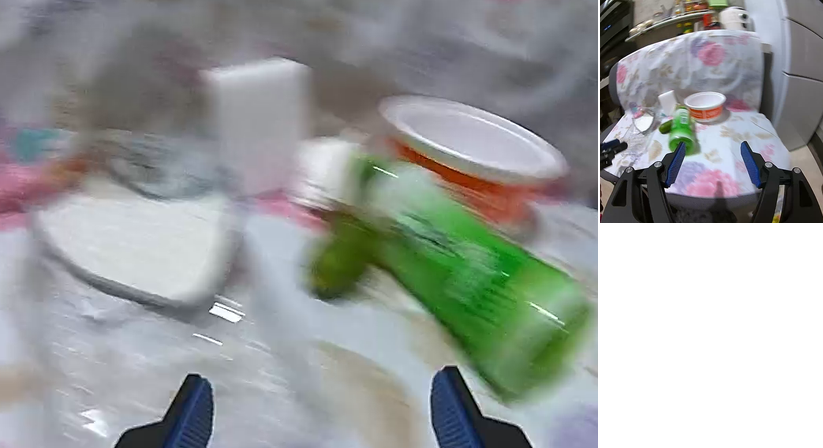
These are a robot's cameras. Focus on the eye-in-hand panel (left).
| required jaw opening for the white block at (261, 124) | 2.9 in. |
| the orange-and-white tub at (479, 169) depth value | 12.4 in. |
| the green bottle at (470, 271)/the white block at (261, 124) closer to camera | The green bottle. |
